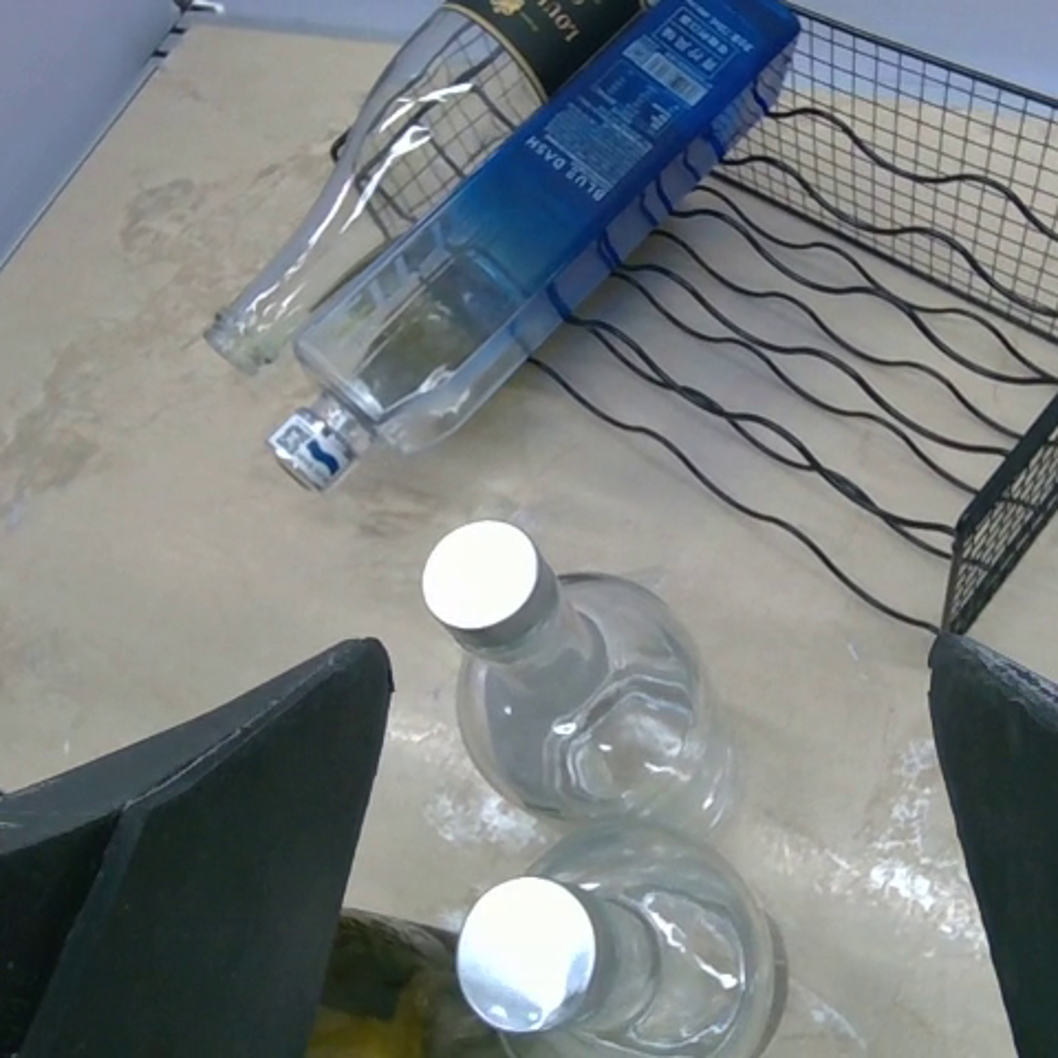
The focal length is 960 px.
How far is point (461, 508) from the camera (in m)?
0.551
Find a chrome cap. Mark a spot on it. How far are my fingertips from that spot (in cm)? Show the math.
Where the fingertips would meet: at (648, 711), depth ≈ 14.8 cm
Chrome cap: at (530, 935), depth ≈ 21.2 cm
Ahead = object depth - fingertip depth = 21.2 - 14.8 = 6.4 cm
Right of the fingertips ≈ -2.7 cm
Down from the fingertips ≈ 6.1 cm
Total distance = √(ahead² + right² + down²) = √(6.4² + (-2.7)² + 6.1²) = 9.2 cm
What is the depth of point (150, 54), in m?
0.841
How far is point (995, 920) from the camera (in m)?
0.127
